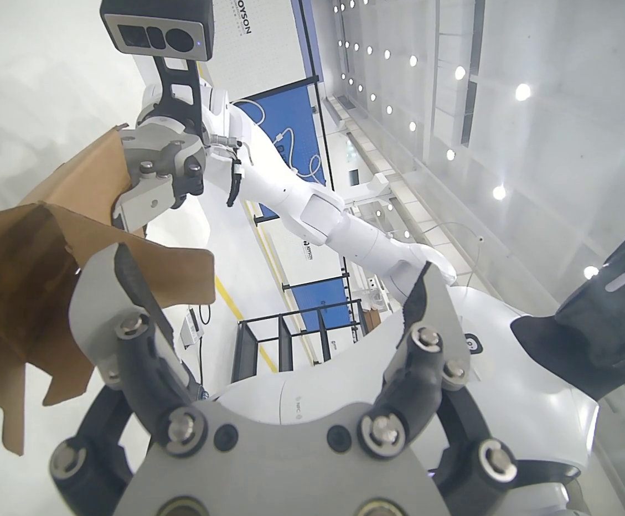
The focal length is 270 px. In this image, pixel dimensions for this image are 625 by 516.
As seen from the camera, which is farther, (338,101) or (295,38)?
(338,101)

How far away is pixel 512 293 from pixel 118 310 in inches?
211.64

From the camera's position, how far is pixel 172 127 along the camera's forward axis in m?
0.211

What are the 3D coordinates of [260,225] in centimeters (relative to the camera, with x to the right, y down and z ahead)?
(-72.5, -45.8, 364.8)

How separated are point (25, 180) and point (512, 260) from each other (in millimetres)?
5235

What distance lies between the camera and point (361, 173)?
6.413 metres

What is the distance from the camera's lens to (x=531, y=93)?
3212mm

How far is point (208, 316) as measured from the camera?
1771mm

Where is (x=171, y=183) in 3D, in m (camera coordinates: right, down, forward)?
(-0.097, -0.051, 0.172)

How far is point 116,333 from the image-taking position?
69mm

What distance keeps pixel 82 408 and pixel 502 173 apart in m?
4.989

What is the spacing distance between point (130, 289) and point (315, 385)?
0.478 meters

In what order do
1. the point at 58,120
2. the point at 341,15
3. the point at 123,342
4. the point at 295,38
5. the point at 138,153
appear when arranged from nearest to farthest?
the point at 123,342, the point at 138,153, the point at 58,120, the point at 295,38, the point at 341,15

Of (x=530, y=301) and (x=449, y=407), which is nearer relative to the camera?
(x=449, y=407)

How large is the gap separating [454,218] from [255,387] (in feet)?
17.843

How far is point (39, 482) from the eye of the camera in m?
0.196

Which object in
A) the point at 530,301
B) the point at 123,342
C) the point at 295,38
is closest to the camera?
the point at 123,342

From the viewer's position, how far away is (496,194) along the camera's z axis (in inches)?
163.19

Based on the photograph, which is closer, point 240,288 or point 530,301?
point 240,288

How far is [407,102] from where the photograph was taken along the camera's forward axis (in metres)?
5.407

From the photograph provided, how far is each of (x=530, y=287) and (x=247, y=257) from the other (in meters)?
4.106

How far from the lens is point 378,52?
5600 millimetres

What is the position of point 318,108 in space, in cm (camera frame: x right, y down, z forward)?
(5.9, -151.3, 263.6)
